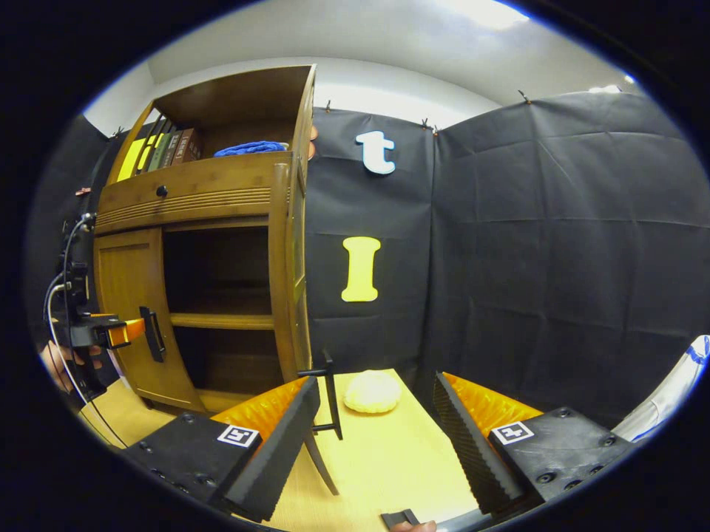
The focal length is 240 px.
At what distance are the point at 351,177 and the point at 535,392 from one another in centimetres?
122.8

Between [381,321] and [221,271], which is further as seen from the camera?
[381,321]

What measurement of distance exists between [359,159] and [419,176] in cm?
32.2

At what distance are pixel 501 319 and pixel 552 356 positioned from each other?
0.836 ft

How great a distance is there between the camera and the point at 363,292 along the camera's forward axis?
1.043 metres

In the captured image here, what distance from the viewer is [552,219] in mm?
534

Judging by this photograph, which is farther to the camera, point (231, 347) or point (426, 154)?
point (426, 154)

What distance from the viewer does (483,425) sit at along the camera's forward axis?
0.068 m

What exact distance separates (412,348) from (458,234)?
0.681 m

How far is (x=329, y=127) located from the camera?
97.1 centimetres

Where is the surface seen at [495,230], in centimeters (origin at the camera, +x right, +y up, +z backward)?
(52.0, 15.6, -75.9)

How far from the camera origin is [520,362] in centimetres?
60.6

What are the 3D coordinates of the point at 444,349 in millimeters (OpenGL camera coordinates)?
(409, -443, -978)

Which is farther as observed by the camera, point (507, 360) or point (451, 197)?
point (451, 197)

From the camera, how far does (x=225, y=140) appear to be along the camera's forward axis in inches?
27.31

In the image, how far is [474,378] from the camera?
0.791 metres

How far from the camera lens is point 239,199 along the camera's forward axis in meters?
0.392

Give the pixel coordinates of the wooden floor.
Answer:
(379,458)
